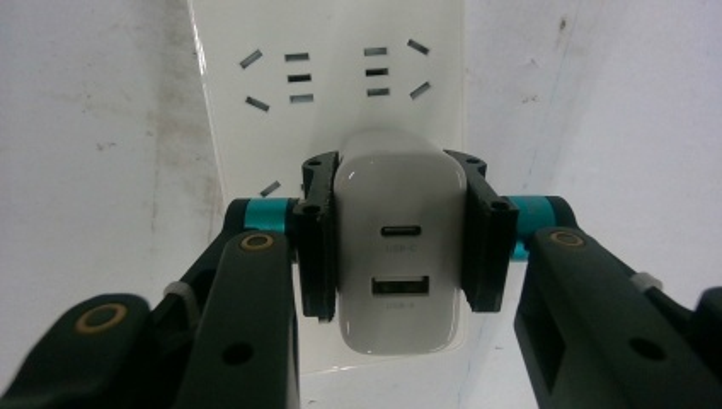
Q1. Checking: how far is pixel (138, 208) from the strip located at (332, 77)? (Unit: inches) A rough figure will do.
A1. 4 in.

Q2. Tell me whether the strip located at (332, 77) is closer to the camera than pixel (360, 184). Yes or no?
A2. No.

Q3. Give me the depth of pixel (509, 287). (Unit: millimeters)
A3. 183 mm.

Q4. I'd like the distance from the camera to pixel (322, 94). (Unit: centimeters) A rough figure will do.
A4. 12 cm.

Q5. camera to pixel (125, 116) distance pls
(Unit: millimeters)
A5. 142 mm.

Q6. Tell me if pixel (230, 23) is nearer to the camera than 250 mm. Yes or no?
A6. Yes.

